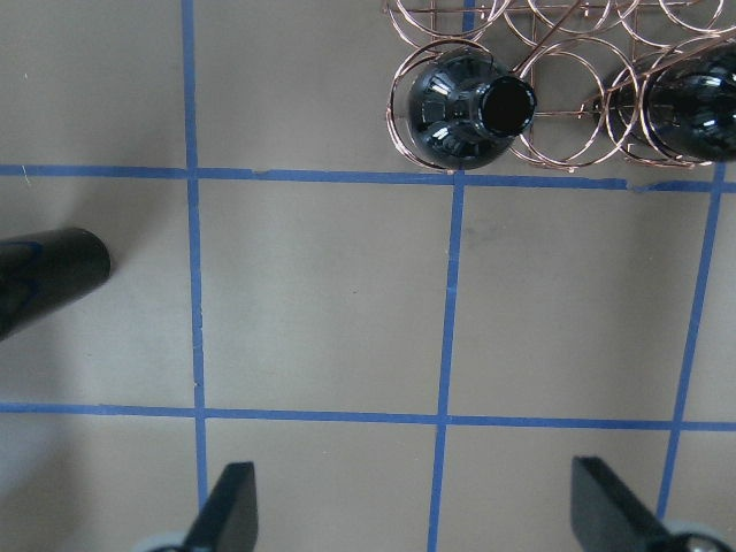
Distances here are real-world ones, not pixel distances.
Operator: dist the point at column 169, row 478 to the point at column 447, row 347? Answer in a sentence.
Robot: The point at column 447, row 347 lies at a distance from the point at column 169, row 478 of about 32.1 centimetres.
Operator: Say whether the point at column 447, row 347 is located less than 100 centimetres from the camera that shot this. Write 1 for yes and 0 for no.
Robot: 1
Operator: Depth reading at the point at column 8, row 465? Answer in a sentence.
Robot: The camera sees the point at column 8, row 465 at a depth of 55.2 centimetres.
Operator: If I'm looking through this camera, how far away is the point at column 644, row 354? Answer in a sentence.
Robot: The point at column 644, row 354 is at a depth of 52.3 centimetres.
Operator: How far away does the point at column 366, row 104 sit from the point where this was shot? Answer in a sentence.
Robot: From where the picture was taken, the point at column 366, row 104 is about 47.3 centimetres away.
Operator: At what distance from the camera does the point at column 143, row 90 appear? Answer in a sentence.
Robot: The image puts the point at column 143, row 90 at a depth of 47.1 centimetres.
Operator: How far off is the point at column 169, row 478 from whoever took this picture? Answer in a sentence.
Robot: From the look of it, the point at column 169, row 478 is 55.4 centimetres from the camera.
